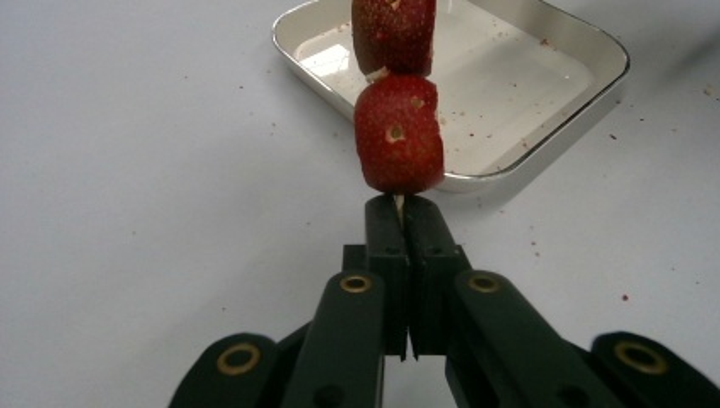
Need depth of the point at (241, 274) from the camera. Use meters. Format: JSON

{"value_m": 0.137}

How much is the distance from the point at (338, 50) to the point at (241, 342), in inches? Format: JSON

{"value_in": 7.4}

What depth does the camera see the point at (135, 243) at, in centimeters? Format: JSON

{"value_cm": 14.3}

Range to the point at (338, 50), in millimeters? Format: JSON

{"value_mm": 212}

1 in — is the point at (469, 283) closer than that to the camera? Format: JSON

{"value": false}

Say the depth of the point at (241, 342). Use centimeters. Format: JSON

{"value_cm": 6.0}

